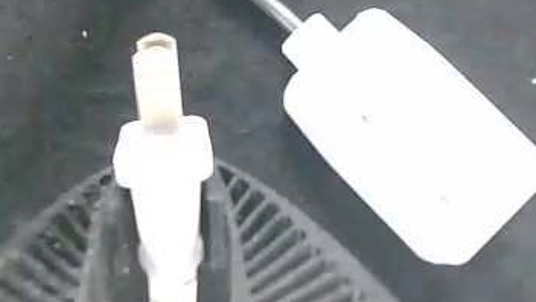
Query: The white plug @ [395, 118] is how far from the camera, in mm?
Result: 135 mm
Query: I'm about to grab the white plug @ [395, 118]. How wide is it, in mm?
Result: 31 mm
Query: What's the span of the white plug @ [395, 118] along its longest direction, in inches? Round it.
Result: 2 in
